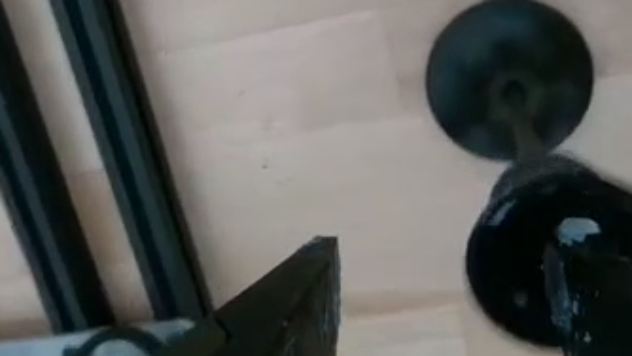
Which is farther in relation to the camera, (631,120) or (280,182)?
(280,182)

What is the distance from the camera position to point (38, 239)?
0.302 m

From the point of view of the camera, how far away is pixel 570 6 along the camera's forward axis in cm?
23.2

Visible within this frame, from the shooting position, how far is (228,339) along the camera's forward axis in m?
0.070

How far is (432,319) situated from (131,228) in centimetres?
14.5

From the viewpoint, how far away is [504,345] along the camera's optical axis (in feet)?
0.945

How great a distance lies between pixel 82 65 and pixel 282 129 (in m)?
0.088

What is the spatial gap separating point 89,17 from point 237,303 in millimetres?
214

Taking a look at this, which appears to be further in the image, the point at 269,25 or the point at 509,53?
the point at 269,25

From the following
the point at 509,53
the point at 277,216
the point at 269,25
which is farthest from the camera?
the point at 277,216

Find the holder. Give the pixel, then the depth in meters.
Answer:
[515,103], 0.242 meters

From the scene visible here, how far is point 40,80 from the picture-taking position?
289mm

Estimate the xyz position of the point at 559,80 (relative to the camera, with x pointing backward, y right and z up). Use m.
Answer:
(-0.236, 0.098, 0.039)

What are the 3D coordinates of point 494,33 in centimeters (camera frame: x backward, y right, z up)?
(-23.7, 7.2, 5.8)

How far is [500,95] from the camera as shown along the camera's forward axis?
242 millimetres

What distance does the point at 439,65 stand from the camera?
246 mm

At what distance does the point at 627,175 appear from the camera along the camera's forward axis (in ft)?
0.817

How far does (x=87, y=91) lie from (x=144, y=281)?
0.294ft
